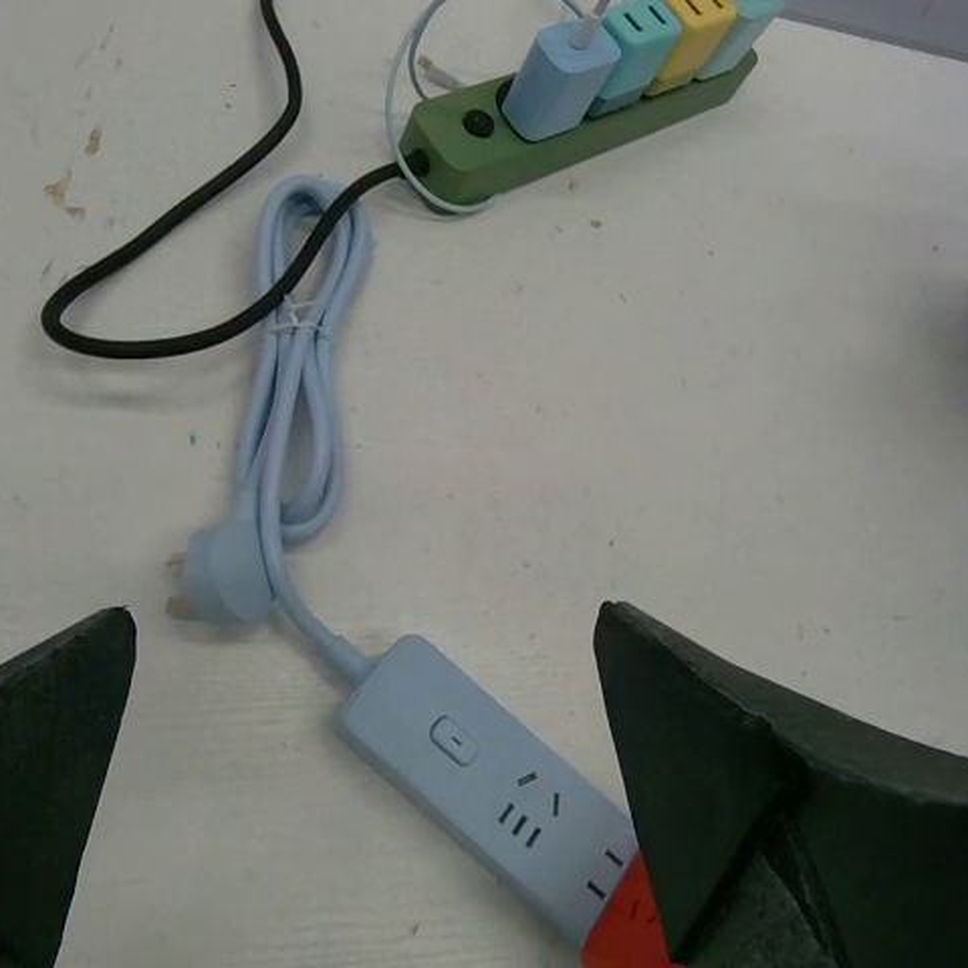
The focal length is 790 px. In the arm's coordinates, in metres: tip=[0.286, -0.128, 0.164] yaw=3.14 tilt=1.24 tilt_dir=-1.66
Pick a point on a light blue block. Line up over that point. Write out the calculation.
Light blue block: at (555, 85)
Going straight down, the gripper lands at: (280, 715)
Gap right in the image ≈ 0.103 m
Gap up in the image ≈ 0.275 m
Image right, in the arm's axes = (cos(yaw), sin(yaw)) = (cos(3.14), sin(3.14)) = (-1.000, 0.002)
Image up, in the arm's axes = (-sin(yaw), cos(yaw)) = (-0.002, -1.000)
Move = gap right × image right + gap up × image up = 0.103 × (-1.000, 0.002) + 0.275 × (-0.002, -1.000) = (-0.104, -0.275) m
Goal = tip + move = (0.286, -0.128) + (-0.104, -0.275) = (0.182, -0.403) m
Distance to move = √((-0.104)² + (-0.275)²) = 0.294 m
Lined up before moving (within 0.02 m)? 0.294 ≥ 0.02, so no
